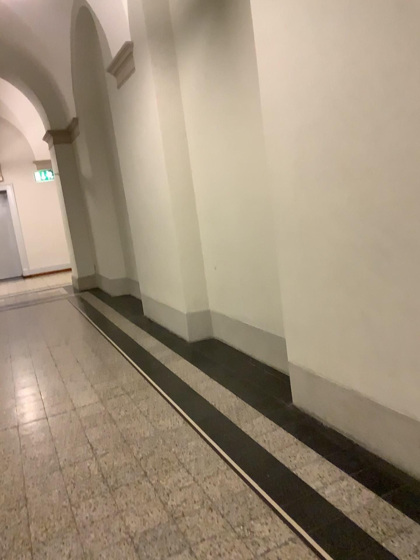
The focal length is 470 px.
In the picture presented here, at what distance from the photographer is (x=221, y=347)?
4.47 meters

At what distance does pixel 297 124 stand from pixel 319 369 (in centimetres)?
140

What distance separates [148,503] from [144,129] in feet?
11.7

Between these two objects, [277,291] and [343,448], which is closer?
[343,448]

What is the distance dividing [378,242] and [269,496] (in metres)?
1.28

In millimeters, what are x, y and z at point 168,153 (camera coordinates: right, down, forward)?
(-394, -1173, 4531)

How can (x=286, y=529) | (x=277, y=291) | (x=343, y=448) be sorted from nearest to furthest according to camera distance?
(x=286, y=529)
(x=343, y=448)
(x=277, y=291)

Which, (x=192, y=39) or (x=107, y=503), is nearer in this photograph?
(x=107, y=503)

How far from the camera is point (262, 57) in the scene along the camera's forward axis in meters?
2.60

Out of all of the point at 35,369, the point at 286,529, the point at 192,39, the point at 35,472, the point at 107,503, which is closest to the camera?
the point at 286,529

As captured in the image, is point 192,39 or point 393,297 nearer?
point 393,297

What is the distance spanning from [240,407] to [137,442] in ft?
2.37

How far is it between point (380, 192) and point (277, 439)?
4.86 feet

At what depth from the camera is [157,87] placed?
14.3ft

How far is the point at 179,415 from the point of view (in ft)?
10.3

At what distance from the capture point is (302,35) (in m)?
2.34

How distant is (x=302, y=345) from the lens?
2.88m

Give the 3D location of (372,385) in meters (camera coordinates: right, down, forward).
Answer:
(0.82, 0.56, 2.34)

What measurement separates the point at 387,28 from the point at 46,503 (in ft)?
8.77

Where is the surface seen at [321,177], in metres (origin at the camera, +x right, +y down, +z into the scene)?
(0.58, -0.50, 2.41)

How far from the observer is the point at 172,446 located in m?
2.74

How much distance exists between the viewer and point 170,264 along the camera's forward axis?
15.7 ft

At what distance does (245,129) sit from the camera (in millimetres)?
3496
